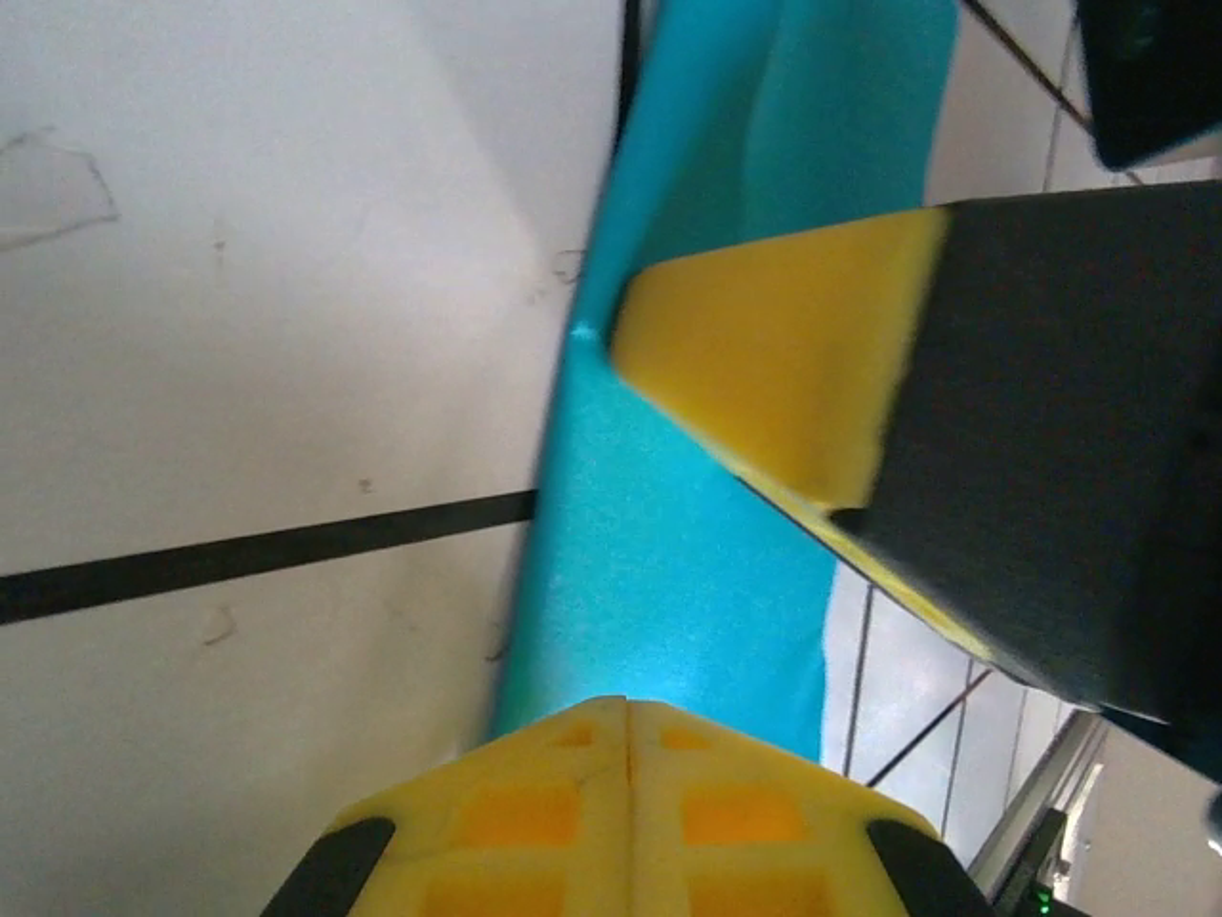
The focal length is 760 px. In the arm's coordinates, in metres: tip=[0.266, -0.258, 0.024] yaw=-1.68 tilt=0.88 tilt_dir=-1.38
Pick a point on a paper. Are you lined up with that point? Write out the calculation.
Paper: at (650, 554)
Where the gripper would land if lowered vertically: (537, 697)
Offset right in the picture ≈ 0.024 m
Offset up in the picture ≈ 0.015 m
Picture right, in the arm's axes = (cos(yaw), sin(yaw)) = (cos(-1.68), sin(-1.68)) = (-0.109, -0.994)
Picture up, in the arm's axes = (-sin(yaw), cos(yaw)) = (0.994, -0.109)
Move = offset right × picture right + offset up × picture up = 0.024 × (-0.109, -0.994) + 0.015 × (0.994, -0.109) = (0.012, -0.025) m
New position = tip + move = (0.266, -0.258) + (0.012, -0.025) = (0.278, -0.283) m
Length of the move = √(0.012² + (-0.025)²) = 0.028 m
Lined up (within 0.02 m)? 0.028 ≥ 0.02, so no
